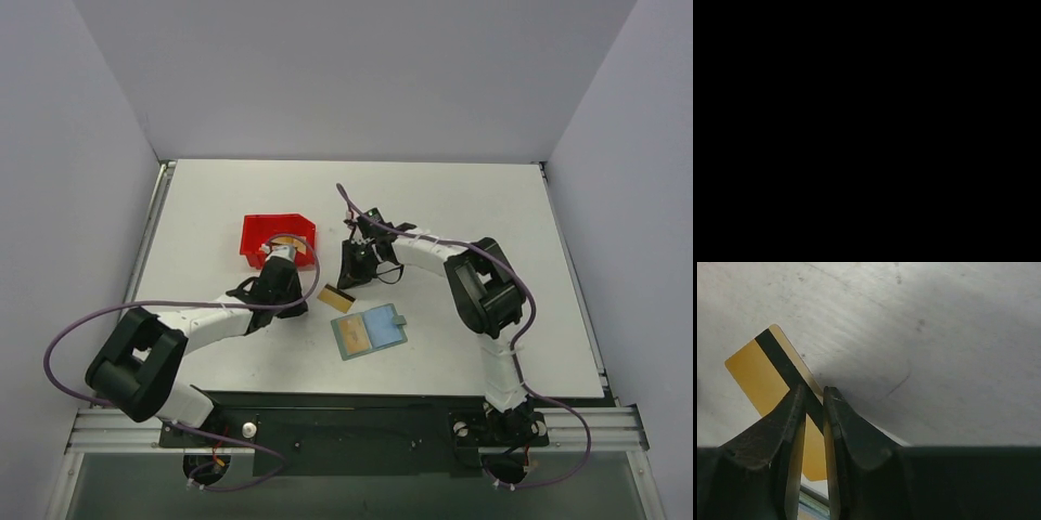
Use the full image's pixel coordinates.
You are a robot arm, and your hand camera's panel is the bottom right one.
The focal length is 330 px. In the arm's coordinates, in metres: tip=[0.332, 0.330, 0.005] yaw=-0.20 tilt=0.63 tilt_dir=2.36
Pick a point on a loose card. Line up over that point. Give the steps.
Loose card: pixel (760, 369)
Spot straight below the gripper: (819, 387)
Gap right in the image ~ -0.036 m
Gap up in the image ~ -0.003 m
Image right, in the arm's axes = (cos(yaw), sin(yaw)) = (cos(-0.20), sin(-0.20)) = (0.980, -0.199)
Image up, in the arm's axes = (-sin(yaw), cos(yaw)) = (0.199, 0.980)
Move = gap right * image right + gap up * image up = -0.036 * (0.980, -0.199) + (-0.003) * (0.199, 0.980) = (-0.036, 0.004) m
Goal = tip + move = (0.332, 0.330) + (-0.036, 0.004) = (0.296, 0.334) m
Distance to move = sqrt((-0.036)**2 + 0.004**2) = 0.036 m
Lined up already (within 0.02 m)? 0.036 >= 0.02, so no
